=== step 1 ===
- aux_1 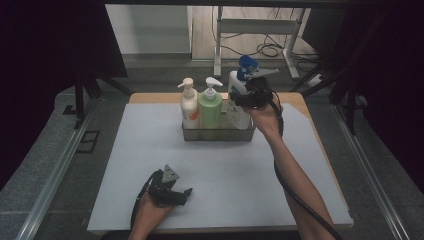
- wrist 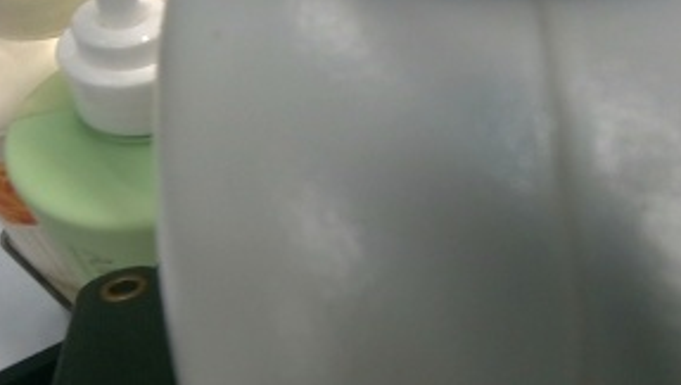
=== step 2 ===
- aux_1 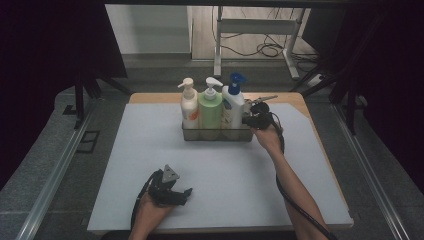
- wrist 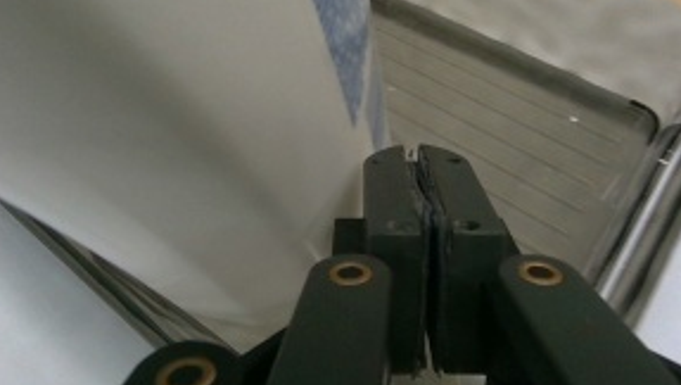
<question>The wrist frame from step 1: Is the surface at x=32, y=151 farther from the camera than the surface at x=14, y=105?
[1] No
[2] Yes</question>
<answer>[1]</answer>
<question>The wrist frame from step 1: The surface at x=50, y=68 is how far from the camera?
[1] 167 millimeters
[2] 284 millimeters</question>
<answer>[1]</answer>
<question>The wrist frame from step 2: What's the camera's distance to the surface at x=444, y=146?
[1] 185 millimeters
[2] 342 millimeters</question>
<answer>[1]</answer>
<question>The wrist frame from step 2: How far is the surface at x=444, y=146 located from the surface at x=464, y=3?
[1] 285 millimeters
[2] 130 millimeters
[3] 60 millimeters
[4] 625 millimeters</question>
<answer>[3]</answer>
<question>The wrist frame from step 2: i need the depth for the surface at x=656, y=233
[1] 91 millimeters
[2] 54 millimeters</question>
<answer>[1]</answer>
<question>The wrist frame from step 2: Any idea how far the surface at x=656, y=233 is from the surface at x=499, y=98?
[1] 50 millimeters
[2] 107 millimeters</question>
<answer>[2]</answer>
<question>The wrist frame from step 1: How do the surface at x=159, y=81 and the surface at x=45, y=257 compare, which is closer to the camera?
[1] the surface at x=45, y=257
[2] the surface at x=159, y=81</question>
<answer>[2]</answer>
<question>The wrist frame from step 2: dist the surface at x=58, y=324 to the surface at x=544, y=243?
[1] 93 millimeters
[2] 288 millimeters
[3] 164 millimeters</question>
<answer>[3]</answer>
